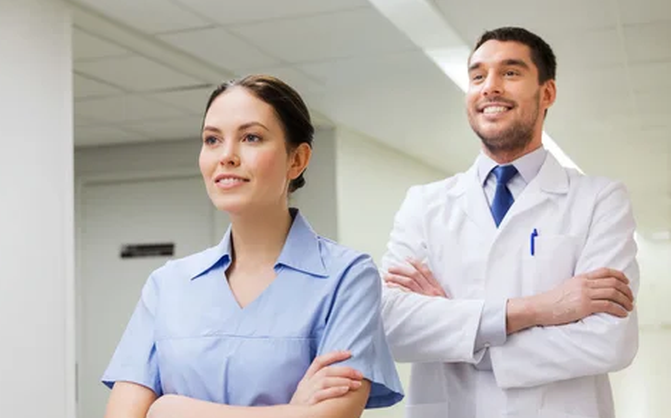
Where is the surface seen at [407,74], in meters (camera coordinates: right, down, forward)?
(0.44, -0.81, 5.04)

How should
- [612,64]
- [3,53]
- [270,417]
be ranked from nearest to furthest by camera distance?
[270,417] → [3,53] → [612,64]

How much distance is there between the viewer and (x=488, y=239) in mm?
2094

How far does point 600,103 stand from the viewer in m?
6.17

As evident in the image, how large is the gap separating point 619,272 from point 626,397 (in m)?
8.46

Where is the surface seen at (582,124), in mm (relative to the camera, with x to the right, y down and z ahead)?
(2088, -716, 6986)

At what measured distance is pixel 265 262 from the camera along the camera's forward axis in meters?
1.62

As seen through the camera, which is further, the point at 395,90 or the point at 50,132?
the point at 395,90

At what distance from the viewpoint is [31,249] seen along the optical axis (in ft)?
10.9

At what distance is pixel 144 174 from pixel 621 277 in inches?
206

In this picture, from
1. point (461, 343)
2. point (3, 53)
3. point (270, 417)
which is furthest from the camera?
point (3, 53)

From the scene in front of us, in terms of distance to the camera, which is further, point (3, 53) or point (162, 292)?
point (3, 53)

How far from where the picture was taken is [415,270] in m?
2.11

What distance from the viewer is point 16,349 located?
3195mm

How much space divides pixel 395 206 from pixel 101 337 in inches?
123

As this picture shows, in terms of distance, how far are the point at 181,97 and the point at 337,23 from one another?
5.36ft

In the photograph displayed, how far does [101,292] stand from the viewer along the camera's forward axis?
6.80 m

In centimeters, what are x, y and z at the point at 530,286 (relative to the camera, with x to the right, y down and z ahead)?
(48, 19, 203)

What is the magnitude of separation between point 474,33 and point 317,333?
3.09 m

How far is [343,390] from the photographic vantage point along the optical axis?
1.45 m

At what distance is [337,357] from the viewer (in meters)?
1.47

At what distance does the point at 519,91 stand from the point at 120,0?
2188 mm

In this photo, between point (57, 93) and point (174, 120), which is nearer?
point (57, 93)
